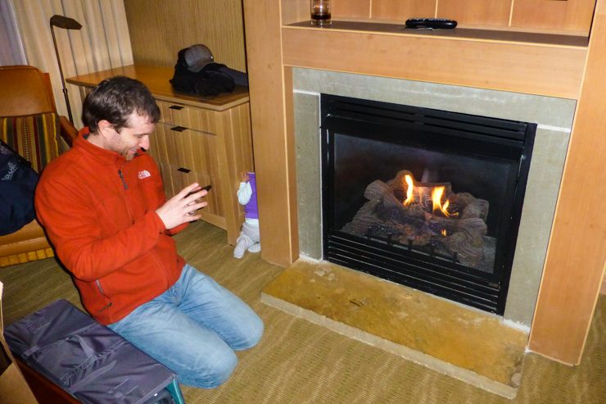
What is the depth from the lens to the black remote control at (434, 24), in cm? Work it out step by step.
Opposite edges: (404, 23), (457, 23)
Real size parallel to the image plane: about 18.4 cm
Apparent size = 457 - 404 = 53 px
Focal length: about 500 px
Depth = focal length * real size / apparent size = 500 * 18.4 / 53 = 173.6 cm
